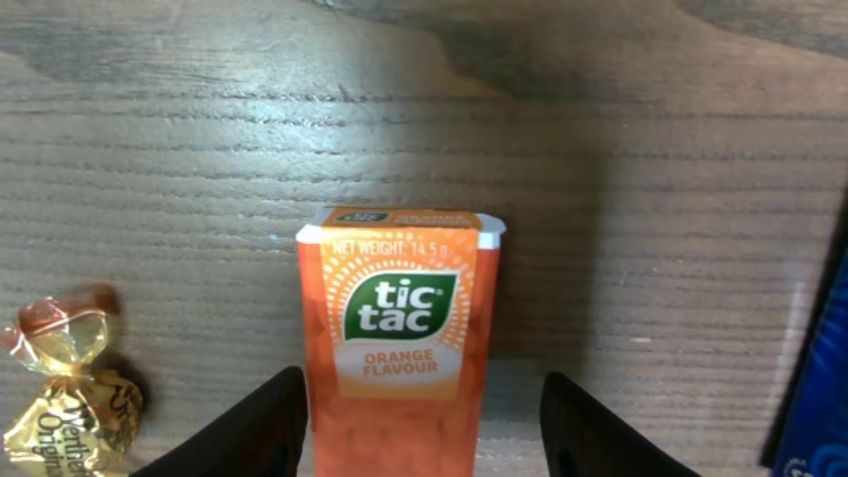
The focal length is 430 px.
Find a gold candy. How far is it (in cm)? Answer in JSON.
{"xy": [69, 437], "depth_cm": 9.2}
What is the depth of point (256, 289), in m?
0.095
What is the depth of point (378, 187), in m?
0.088
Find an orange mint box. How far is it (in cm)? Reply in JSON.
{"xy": [399, 264], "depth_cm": 7.8}
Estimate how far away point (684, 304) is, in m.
0.097
